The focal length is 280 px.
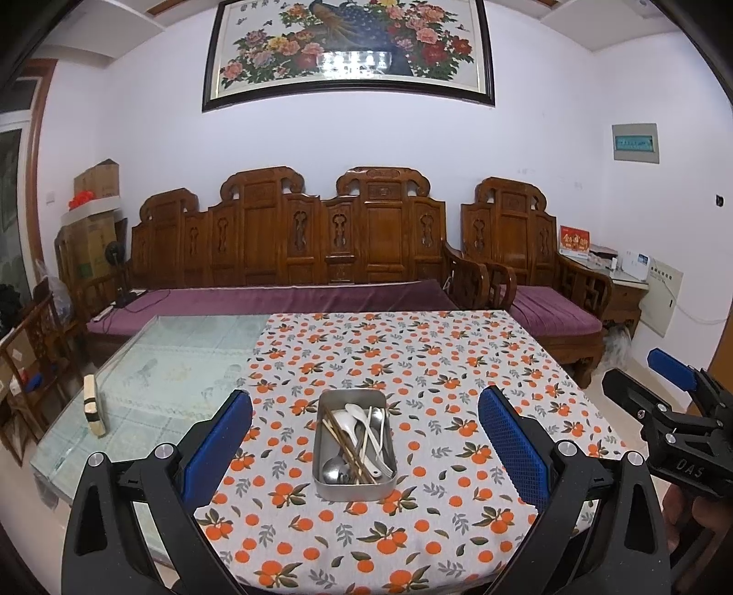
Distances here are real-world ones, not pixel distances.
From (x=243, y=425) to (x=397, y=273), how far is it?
147.9cm

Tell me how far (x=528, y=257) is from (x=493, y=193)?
451mm

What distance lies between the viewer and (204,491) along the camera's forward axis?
0.063 metres

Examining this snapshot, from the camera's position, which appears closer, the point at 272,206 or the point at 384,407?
the point at 384,407

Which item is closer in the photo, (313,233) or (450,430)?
(450,430)

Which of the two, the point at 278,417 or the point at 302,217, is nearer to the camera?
the point at 278,417

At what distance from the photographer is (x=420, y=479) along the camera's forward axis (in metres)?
0.386

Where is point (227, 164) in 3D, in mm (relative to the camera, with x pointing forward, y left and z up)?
(1384, 837, 889)

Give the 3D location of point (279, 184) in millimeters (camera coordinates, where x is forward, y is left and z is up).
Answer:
(1425, 491, 717)

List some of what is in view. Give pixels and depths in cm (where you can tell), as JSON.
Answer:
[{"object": "glass-topped table", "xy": [174, 365]}, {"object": "carved wooden sofa", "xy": [293, 257], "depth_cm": 151.5}, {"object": "orange-print tablecloth", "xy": [413, 365], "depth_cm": 67.3}, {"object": "rectangular metal tray", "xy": [321, 476]}, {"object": "small beige block", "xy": [94, 405]}]

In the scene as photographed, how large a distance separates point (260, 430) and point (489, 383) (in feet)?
1.662

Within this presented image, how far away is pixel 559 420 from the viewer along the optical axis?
46.5cm

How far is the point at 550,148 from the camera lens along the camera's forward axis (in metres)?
1.345

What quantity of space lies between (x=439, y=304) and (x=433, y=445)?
0.892 meters

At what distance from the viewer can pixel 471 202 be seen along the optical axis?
1.509m

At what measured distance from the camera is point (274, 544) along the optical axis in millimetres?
272

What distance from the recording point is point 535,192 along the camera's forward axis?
56.82 inches

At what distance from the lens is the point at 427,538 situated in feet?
0.947
